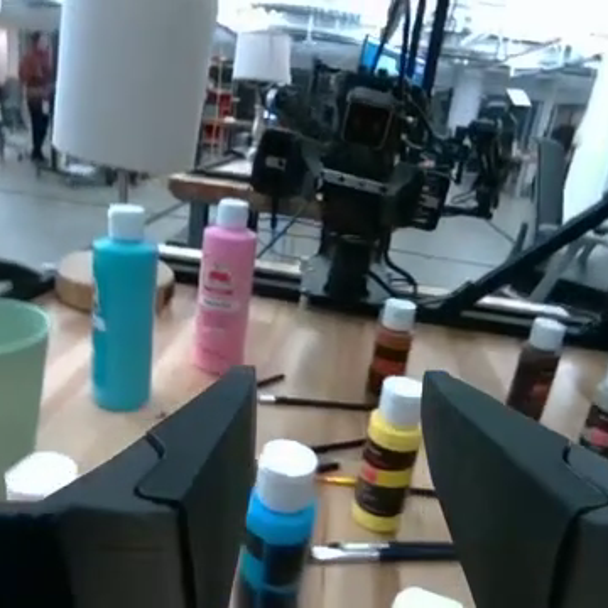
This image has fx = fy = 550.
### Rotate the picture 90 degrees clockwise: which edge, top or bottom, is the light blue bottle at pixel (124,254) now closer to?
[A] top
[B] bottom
A

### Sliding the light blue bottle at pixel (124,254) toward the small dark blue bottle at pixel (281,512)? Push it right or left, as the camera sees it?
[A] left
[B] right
B

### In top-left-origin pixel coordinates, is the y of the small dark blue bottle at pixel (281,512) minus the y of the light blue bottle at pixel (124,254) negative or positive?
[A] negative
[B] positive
B

